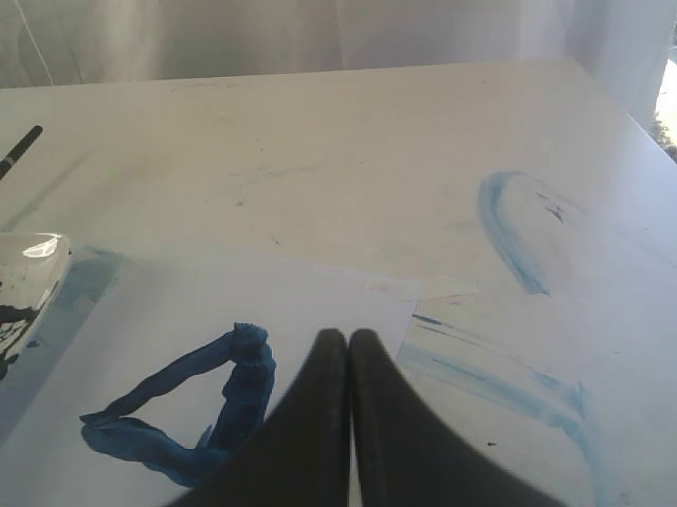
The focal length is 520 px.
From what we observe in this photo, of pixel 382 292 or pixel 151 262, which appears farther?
pixel 151 262

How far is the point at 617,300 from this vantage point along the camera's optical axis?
33.4 centimetres

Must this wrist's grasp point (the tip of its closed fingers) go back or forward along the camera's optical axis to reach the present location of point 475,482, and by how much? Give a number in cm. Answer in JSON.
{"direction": "back", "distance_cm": 5.5}

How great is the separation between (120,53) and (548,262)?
2.298 ft

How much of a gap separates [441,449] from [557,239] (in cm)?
34.8

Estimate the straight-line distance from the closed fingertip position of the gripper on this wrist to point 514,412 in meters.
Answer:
0.19

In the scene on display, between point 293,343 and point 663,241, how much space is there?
274mm

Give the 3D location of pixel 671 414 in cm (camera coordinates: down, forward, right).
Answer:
(9.4, 26.9, 17.1)

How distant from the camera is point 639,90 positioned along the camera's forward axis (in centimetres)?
74.2

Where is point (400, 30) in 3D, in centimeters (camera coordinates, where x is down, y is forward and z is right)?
(-28.3, 73.6, 8.8)

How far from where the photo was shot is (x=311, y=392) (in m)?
0.09

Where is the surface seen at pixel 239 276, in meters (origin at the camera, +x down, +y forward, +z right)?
(0.033, 0.379, -0.071)

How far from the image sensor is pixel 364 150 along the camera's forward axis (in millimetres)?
519

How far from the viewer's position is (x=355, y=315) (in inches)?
13.36

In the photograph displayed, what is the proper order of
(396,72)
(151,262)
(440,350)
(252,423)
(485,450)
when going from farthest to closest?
(396,72) → (151,262) → (440,350) → (252,423) → (485,450)

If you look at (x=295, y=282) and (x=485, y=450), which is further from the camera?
(x=295, y=282)

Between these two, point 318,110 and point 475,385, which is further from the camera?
point 318,110

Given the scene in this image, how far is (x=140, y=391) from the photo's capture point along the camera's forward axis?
304 millimetres

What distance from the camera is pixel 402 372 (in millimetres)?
301

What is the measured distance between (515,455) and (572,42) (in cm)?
62.9

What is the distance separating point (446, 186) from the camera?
0.46 meters

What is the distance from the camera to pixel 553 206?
0.42m

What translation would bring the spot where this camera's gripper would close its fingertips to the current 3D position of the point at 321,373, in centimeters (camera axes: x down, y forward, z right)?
(-0.7, -2.1, -0.5)

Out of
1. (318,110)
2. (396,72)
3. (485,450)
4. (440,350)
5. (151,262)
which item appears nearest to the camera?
(485,450)

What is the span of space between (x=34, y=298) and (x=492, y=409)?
0.947ft

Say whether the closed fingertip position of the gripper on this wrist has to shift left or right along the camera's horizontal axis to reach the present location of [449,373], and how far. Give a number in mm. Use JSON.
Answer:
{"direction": "right", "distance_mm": 62}

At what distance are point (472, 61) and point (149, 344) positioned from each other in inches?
24.04
